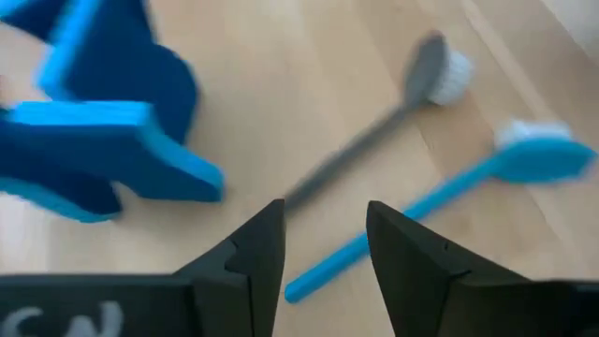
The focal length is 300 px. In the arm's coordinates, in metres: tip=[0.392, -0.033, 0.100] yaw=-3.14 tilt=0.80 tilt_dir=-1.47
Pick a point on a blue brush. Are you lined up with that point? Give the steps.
Blue brush: pixel (440, 201)
Spot straight below the gripper: (329, 257)
Offset right in the image ≈ 0.071 m
Offset up in the image ≈ 0.032 m
Image right, in the arm's axes = (cos(yaw), sin(yaw)) = (cos(-3.14), sin(-3.14)) = (-1.000, -0.002)
Image up, in the arm's axes = (-sin(yaw), cos(yaw)) = (0.002, -1.000)
Move = offset right * image right + offset up * image up = 0.071 * (-1.000, -0.002) + 0.032 * (0.002, -1.000) = (-0.071, -0.032) m
Target = tip + move = (0.392, -0.033) + (-0.071, -0.032) = (0.321, -0.065) m
Length of the move = sqrt((-0.071)^2 + (-0.032)^2) = 0.078 m
Lined up (within 0.02 m)? 0.078 >= 0.02, so no
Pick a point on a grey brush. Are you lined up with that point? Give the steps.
Grey brush: pixel (374, 131)
Spot straight below the gripper: (329, 257)
Offset right in the image ≈ 0.036 m
Offset up in the image ≈ 0.086 m
Image right, in the arm's axes = (cos(yaw), sin(yaw)) = (cos(-3.14), sin(-3.14)) = (-1.000, -0.002)
Image up, in the arm's axes = (-sin(yaw), cos(yaw)) = (0.002, -1.000)
Move = offset right * image right + offset up * image up = 0.036 * (-1.000, -0.002) + 0.086 * (0.002, -1.000) = (-0.036, -0.086) m
Target = tip + move = (0.392, -0.033) + (-0.036, -0.086) = (0.356, -0.119) m
Length of the move = sqrt((-0.036)^2 + (-0.086)^2) = 0.093 m
Lined up (within 0.02 m)? 0.093 >= 0.02, so no
